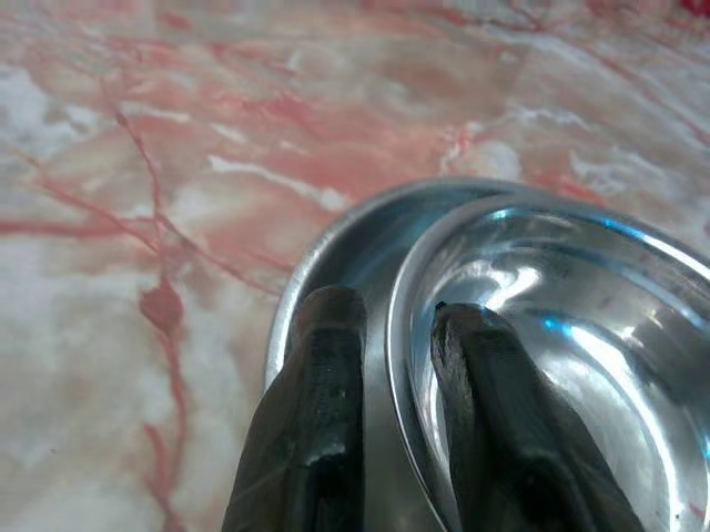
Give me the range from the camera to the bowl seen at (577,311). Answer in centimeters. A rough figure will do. 17 centimeters
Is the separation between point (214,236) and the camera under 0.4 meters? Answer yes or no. yes
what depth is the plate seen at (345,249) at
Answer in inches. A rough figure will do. 7 inches
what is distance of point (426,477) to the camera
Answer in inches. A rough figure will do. 4 inches
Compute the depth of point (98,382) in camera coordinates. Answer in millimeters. 143 millimeters
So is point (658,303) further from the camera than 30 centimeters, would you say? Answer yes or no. no
